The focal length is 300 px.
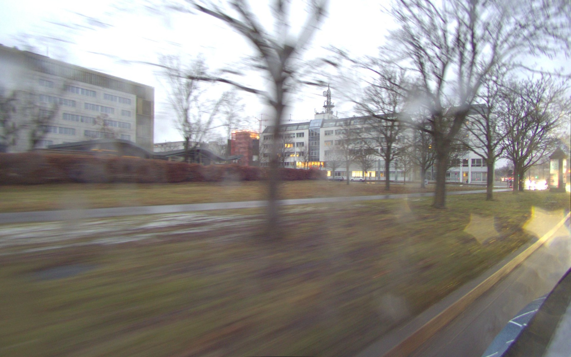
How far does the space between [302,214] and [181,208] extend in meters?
4.74

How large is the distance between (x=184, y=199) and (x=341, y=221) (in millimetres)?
8771

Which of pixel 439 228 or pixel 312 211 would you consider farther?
pixel 312 211

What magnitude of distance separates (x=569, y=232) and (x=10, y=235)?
46.5 ft

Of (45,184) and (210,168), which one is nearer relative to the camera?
(45,184)

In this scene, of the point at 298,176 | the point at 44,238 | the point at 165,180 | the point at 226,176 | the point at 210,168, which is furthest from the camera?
the point at 298,176

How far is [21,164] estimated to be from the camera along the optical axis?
61.5ft

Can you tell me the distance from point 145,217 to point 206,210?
2.32 meters

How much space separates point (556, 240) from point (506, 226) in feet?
4.09

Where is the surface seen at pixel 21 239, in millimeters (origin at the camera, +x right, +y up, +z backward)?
(-5316, -1273, -6031)

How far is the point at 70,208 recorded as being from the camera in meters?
10.5

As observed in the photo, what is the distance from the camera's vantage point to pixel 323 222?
855 centimetres

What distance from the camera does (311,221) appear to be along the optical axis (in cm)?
869

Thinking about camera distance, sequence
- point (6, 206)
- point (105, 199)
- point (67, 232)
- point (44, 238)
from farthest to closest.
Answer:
point (105, 199) → point (6, 206) → point (67, 232) → point (44, 238)

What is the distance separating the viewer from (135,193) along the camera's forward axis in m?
17.8

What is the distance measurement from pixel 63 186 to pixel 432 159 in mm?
39588

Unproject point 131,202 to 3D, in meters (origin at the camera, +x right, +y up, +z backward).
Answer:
(-6.23, -1.10, -12.22)

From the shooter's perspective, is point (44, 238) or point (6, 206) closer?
point (44, 238)

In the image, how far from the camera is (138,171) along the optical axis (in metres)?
25.2

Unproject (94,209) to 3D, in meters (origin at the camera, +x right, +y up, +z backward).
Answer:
(-6.48, -1.16, -10.23)

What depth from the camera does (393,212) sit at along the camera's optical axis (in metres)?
11.4

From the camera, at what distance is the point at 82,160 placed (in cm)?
2159

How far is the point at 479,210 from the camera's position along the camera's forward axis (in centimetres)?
1238
